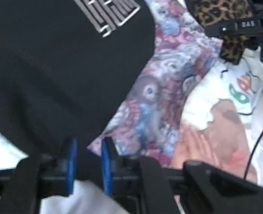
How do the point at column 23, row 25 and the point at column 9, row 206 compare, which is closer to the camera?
the point at column 9, row 206
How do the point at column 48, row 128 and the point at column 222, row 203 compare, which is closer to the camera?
the point at column 222, row 203
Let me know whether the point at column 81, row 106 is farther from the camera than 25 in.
no
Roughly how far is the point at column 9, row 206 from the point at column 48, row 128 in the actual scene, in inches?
6.5 in
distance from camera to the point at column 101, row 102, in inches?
10.6 in
